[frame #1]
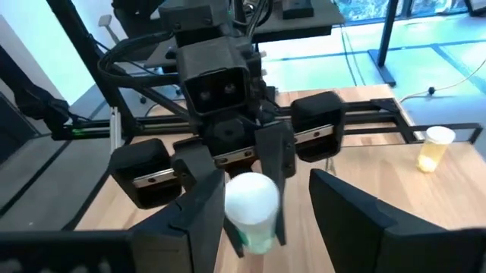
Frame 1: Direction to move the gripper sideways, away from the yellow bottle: left.
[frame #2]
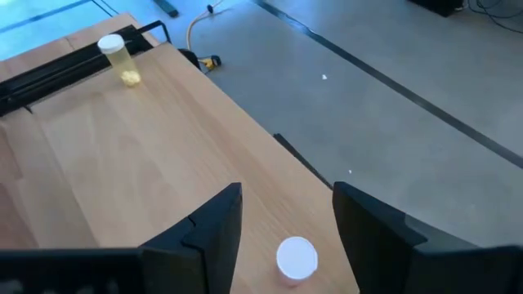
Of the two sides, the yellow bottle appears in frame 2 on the left.
